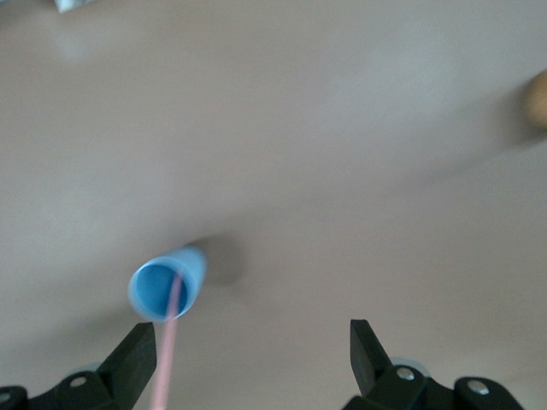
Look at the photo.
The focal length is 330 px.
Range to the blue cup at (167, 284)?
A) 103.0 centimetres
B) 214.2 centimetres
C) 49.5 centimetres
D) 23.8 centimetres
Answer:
C)
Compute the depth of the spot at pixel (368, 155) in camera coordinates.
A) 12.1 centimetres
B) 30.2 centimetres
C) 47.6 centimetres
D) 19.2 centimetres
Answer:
C)
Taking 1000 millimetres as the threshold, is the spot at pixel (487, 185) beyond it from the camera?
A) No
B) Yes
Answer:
A)
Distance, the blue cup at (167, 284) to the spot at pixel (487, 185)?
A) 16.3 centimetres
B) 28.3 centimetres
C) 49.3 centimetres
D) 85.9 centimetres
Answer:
C)
